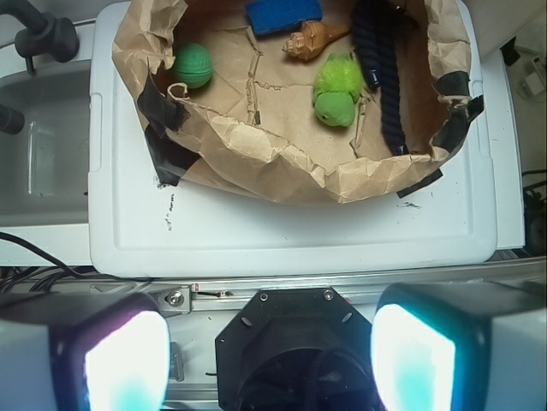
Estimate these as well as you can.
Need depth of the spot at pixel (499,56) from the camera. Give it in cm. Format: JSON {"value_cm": 26.9}
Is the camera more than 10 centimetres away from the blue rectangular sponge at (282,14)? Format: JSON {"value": true}
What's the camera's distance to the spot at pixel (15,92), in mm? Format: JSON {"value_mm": 277}
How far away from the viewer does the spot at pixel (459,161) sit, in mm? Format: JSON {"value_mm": 263}
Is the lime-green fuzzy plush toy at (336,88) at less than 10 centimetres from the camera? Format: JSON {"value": false}
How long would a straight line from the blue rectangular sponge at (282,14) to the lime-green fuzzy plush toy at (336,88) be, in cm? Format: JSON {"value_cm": 8.5}
